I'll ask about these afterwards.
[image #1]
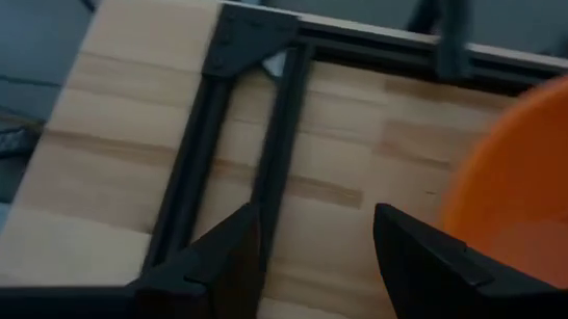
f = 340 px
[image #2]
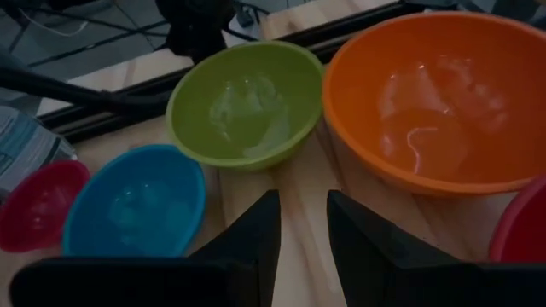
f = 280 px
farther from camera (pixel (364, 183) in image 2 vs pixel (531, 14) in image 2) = Pixel (531, 14) in image 2
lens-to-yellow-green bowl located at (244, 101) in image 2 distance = 39 centimetres
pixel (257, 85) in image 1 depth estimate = 26 centimetres
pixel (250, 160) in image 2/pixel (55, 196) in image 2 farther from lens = Pixel (55, 196) in image 2
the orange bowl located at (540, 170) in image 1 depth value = 18 centimetres
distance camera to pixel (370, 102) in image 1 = 25 centimetres
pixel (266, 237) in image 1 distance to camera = 22 centimetres
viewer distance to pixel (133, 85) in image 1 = 26 centimetres
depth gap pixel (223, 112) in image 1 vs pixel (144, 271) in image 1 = 4 centimetres
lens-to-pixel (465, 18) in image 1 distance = 23 centimetres
